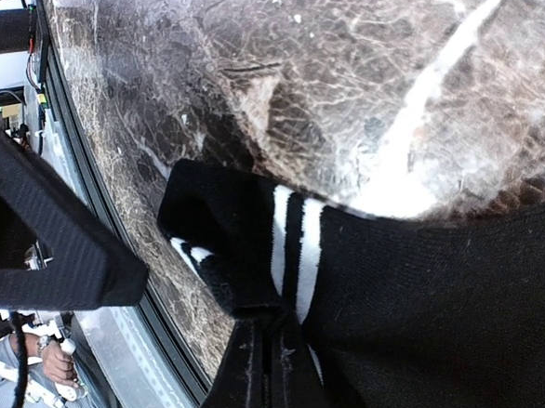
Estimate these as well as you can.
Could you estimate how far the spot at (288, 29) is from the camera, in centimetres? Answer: 7 cm
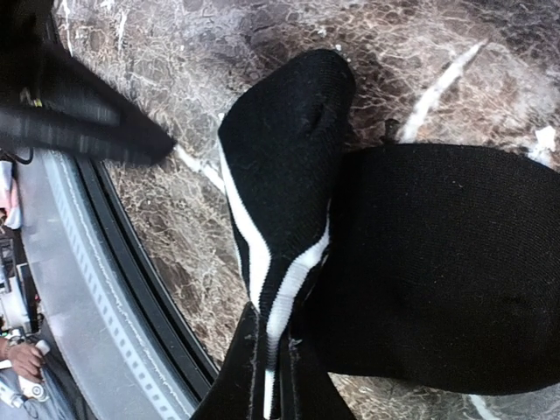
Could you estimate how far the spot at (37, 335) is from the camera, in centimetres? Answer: 67 cm
